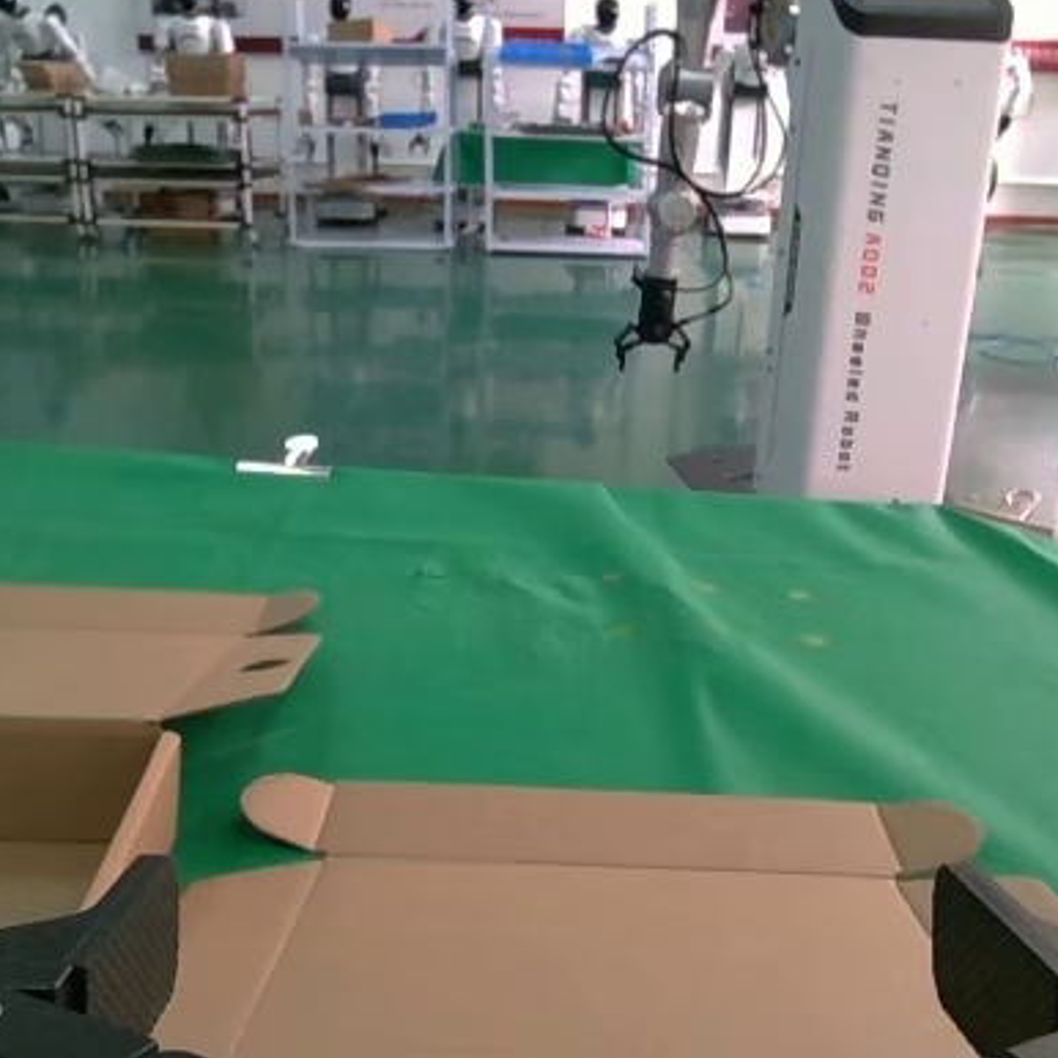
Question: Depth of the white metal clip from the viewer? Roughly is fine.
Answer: About 88 centimeters

